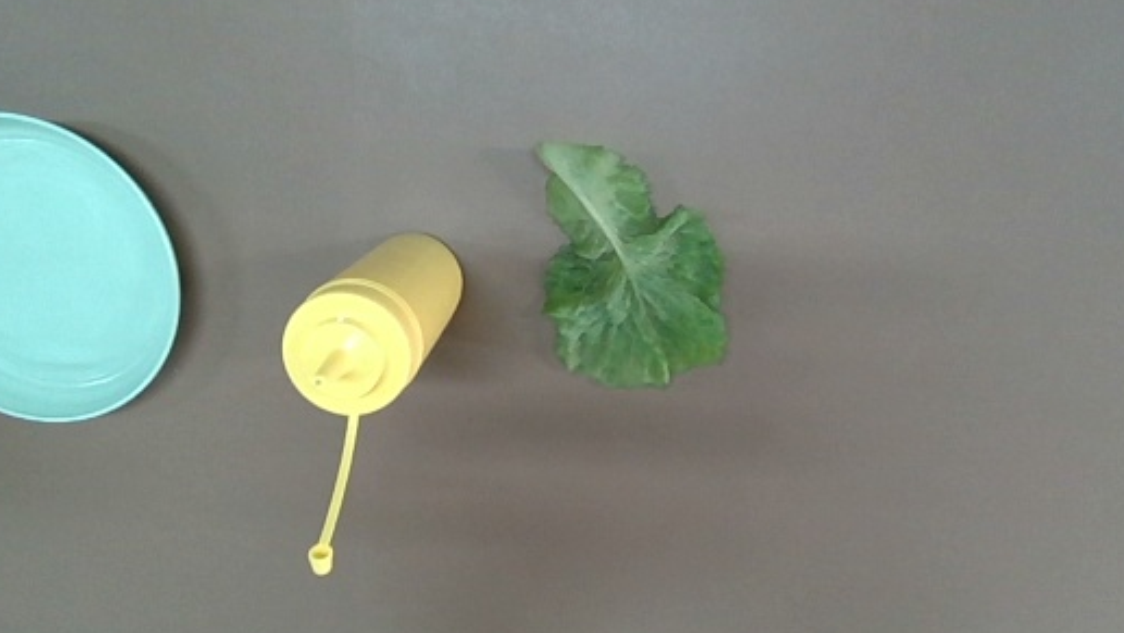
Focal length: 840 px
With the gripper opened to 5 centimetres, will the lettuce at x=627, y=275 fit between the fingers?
No.

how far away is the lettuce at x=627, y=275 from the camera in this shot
Roughly 53.0 centimetres.

